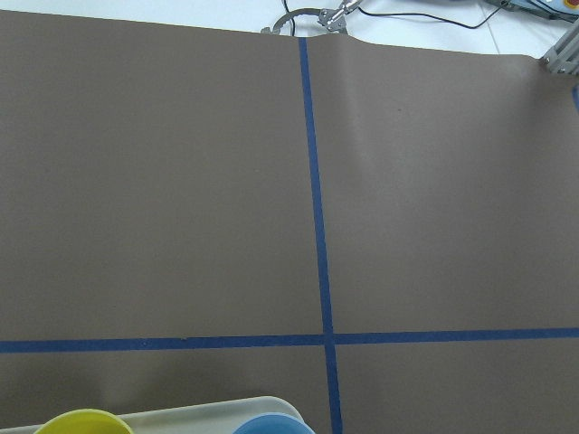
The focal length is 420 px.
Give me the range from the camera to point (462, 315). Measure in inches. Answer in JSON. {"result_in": 16.9}
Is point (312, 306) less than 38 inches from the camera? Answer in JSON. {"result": true}
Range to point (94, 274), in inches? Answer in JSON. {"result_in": 15.2}
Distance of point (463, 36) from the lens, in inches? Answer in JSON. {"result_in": 31.0}
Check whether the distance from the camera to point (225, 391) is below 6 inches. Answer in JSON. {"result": false}
